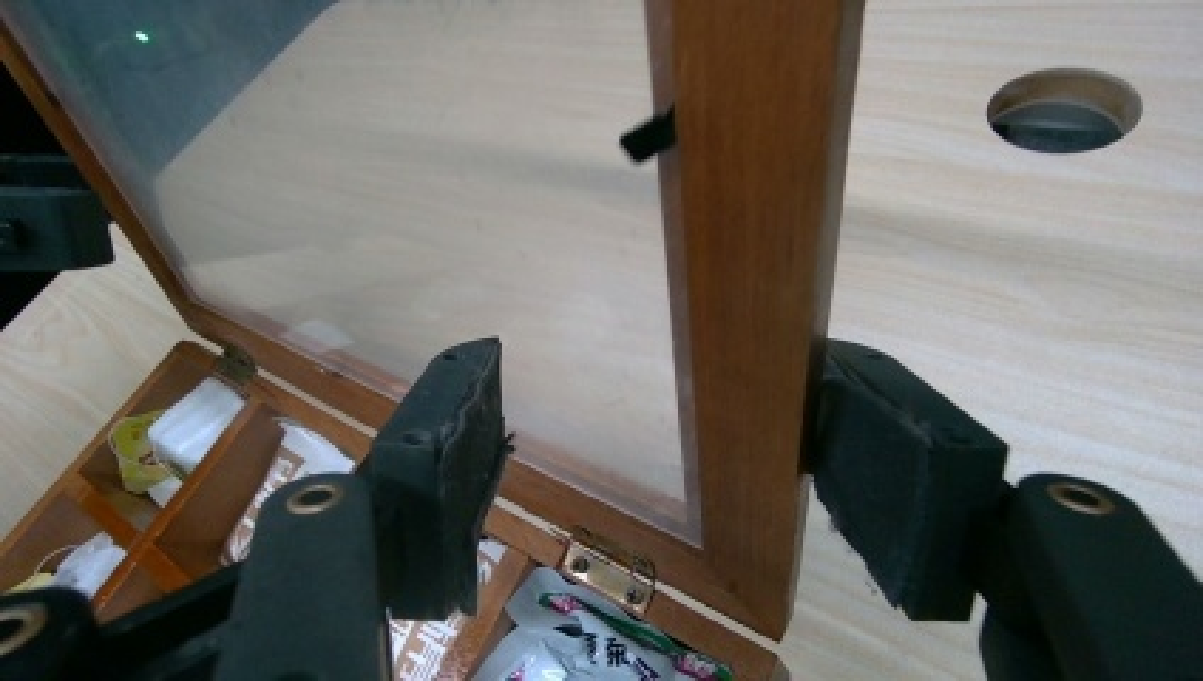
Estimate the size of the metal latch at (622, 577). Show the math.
True size: about 2.3 cm
Endpoints: (568, 551), (652, 592)
Size in pixels = sqrt((652 - 568)^2 + (592 - 551)^2) = 93 px
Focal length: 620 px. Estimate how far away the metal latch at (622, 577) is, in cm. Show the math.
Depth = focal length * true size / size in pixels = 620 * 2.3 / 93 = 15.3 cm
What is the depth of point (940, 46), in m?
0.281
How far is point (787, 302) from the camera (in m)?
0.071
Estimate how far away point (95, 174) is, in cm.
21.4
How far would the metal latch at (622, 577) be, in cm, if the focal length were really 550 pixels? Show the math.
Depth = focal length * true size / size in pixels = 550 * 2.3 / 93 = 13.6 cm
